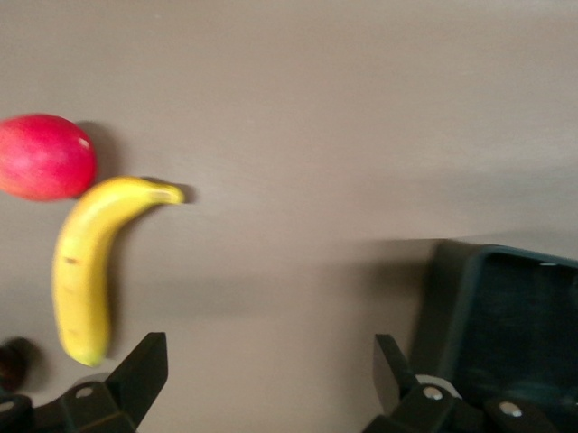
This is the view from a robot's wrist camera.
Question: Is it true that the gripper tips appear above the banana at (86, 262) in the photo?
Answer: Nope

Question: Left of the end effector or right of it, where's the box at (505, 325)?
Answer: Right

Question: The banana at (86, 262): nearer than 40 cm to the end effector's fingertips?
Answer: Yep

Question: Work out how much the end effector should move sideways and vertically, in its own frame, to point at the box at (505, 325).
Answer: 7.7 in right and 1.6 in down

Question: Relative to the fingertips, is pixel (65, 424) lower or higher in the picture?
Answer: Lower

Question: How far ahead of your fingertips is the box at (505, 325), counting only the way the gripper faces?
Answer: Roughly 5.2 in

